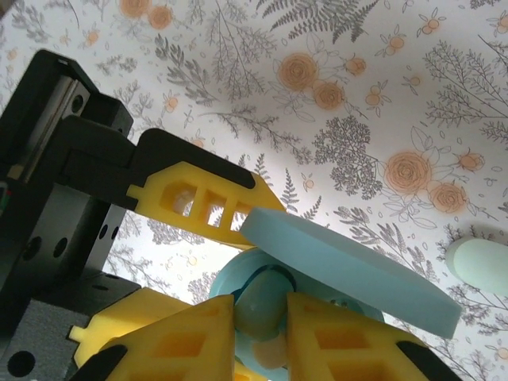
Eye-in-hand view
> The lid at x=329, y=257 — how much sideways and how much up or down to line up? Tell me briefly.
I'd say 1.4 cm right and 3.0 cm up.
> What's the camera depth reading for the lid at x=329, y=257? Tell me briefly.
Estimated at 6.7 cm.
